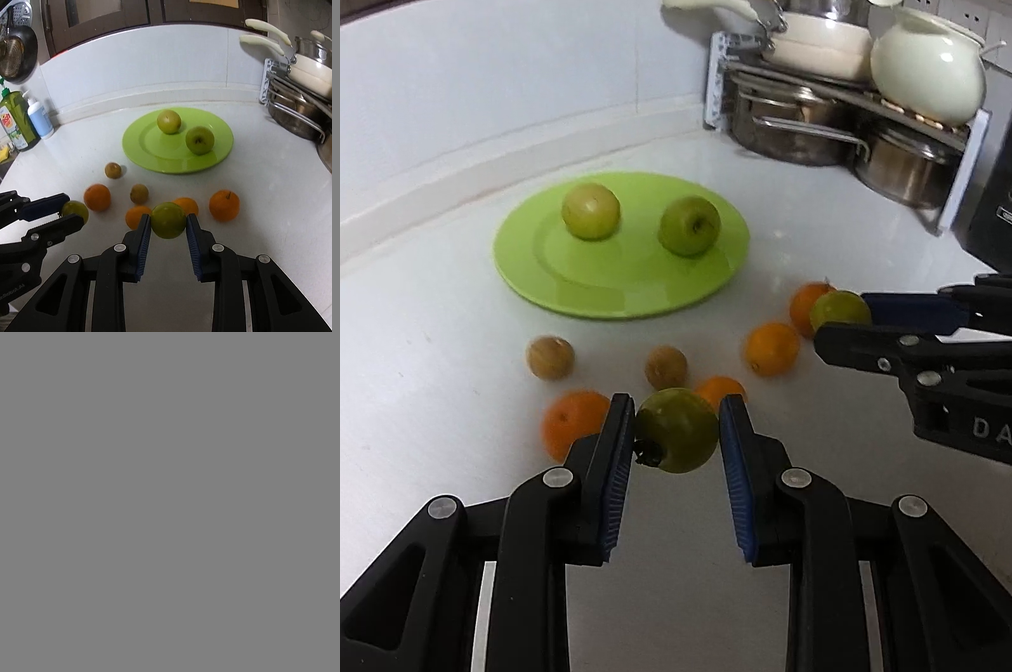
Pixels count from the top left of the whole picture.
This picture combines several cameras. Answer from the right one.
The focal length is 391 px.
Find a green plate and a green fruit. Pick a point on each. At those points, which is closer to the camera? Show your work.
Green plate: at (566, 282), depth ≈ 29.4 cm
Green fruit: at (677, 430), depth ≈ 11.5 cm
Depths: 11.5 < 29.4
Closer to the camera: green fruit
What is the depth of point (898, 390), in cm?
24.0
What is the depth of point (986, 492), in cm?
17.5
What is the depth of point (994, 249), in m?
0.359
